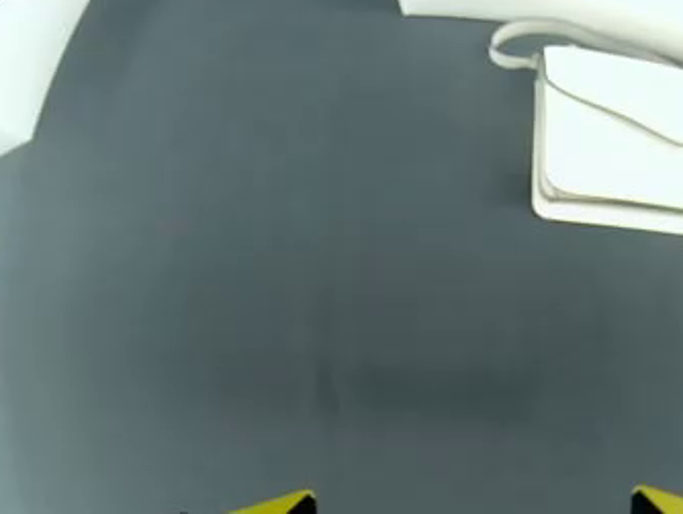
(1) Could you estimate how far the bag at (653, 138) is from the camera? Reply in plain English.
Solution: By my estimate, the bag at (653, 138) is 9.1 inches from the camera.
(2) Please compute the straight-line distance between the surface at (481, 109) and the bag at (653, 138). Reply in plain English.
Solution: From the surface at (481, 109) to the bag at (653, 138) it is 5.6 inches.
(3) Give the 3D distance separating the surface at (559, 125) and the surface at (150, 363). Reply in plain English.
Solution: The distance of the surface at (559, 125) from the surface at (150, 363) is about 15.6 inches.
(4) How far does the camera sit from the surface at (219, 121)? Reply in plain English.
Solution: The distance from the camera to the surface at (219, 121) comes out to 16.0 inches.
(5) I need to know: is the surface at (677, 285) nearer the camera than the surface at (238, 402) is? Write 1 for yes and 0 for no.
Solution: 1
